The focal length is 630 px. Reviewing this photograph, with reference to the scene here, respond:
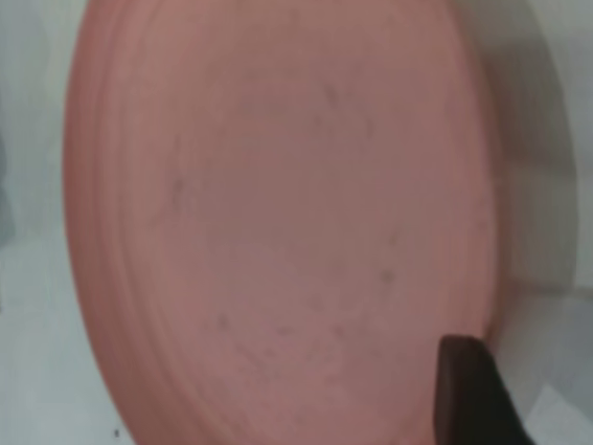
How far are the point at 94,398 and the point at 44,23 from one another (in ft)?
0.595

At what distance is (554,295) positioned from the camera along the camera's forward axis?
0.135 m

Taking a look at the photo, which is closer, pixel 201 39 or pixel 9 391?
pixel 201 39

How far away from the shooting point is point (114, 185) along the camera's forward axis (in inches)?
9.50

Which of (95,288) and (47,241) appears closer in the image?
(95,288)

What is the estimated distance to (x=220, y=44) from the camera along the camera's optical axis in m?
0.198

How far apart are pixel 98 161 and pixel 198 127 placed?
5.6 cm

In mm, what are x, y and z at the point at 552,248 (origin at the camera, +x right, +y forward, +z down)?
(54, 135, 6)

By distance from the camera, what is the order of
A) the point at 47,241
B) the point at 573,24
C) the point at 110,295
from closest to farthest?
the point at 573,24, the point at 110,295, the point at 47,241

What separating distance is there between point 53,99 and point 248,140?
0.515ft

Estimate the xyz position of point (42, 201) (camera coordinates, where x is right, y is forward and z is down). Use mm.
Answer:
(-131, 333, -11)

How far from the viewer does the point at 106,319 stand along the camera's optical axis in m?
0.249

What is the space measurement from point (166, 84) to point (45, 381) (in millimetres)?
211

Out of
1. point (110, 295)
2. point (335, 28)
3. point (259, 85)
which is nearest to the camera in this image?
point (335, 28)

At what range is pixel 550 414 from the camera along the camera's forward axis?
0.455ft

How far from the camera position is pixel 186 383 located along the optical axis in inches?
8.93

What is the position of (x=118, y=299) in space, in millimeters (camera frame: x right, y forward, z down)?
(-68, 244, 30)

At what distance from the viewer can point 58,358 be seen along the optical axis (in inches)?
13.21

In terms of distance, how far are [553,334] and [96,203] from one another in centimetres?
17.5

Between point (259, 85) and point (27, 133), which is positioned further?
point (27, 133)

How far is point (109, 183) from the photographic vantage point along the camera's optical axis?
0.243 m

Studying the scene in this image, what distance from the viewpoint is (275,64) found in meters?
0.183

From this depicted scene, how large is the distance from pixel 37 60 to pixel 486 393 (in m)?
0.291
